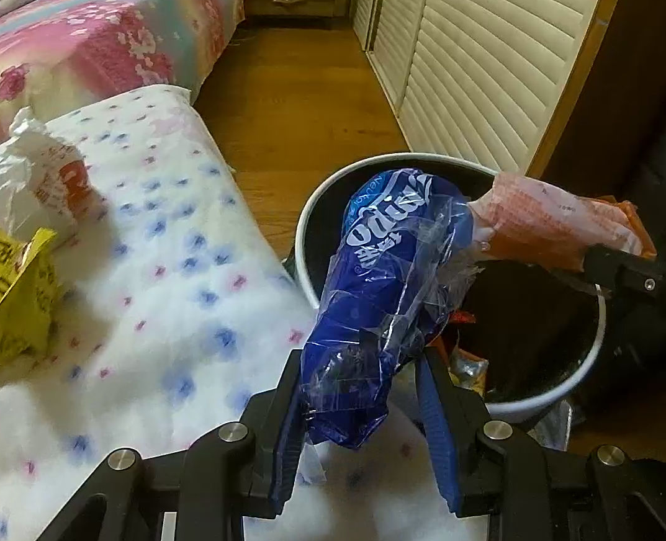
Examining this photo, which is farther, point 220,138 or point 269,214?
point 220,138

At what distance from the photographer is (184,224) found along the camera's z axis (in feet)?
0.631

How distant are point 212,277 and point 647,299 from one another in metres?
0.187

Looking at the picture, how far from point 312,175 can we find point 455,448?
3.262ft

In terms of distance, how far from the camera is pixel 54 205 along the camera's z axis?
160 mm

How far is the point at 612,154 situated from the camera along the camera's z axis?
435mm

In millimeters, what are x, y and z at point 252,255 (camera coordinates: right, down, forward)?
(-39, -7, 188)

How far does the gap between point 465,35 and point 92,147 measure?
81.4 centimetres

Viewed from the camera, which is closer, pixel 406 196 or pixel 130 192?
pixel 406 196

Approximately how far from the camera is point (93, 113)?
27.0 centimetres

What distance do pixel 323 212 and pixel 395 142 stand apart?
1.019m

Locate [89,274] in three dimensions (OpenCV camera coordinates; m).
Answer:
(-0.123, 0.003, 0.168)

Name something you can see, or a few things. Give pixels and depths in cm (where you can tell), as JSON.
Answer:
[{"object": "crumpled white bag", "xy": [30, 179]}, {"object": "round white trash bin", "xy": [545, 393], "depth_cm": 17.1}, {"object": "yellow snack packet", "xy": [9, 303]}, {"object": "white dotted blanket", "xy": [161, 285], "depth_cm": 16.7}, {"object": "crumpled blue plastic wrapper", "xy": [390, 285], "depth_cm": 10.7}, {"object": "pink flowered cover", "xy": [67, 43], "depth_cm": 43.1}]

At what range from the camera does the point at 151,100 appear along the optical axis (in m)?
0.284

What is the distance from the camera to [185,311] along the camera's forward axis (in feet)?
0.524

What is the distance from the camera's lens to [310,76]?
4.742 feet

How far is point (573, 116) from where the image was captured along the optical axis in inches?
15.78
